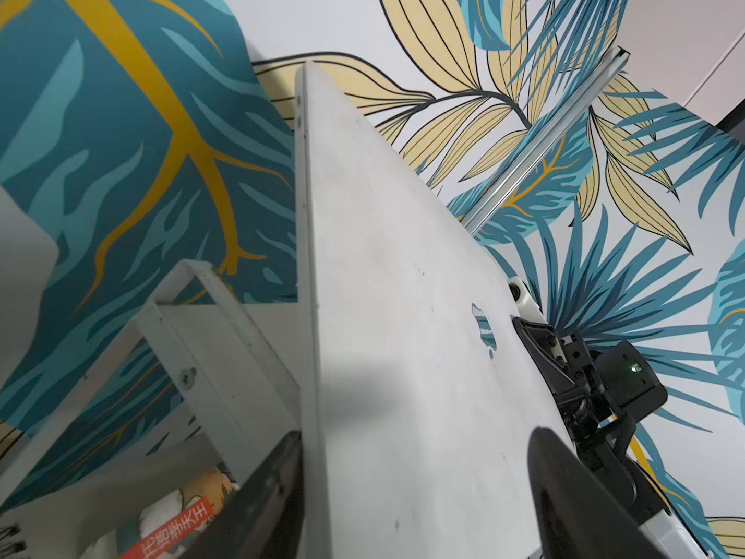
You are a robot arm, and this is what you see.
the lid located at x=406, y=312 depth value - 6 inches
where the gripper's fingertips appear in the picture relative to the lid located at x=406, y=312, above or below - below
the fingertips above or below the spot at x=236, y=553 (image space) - above
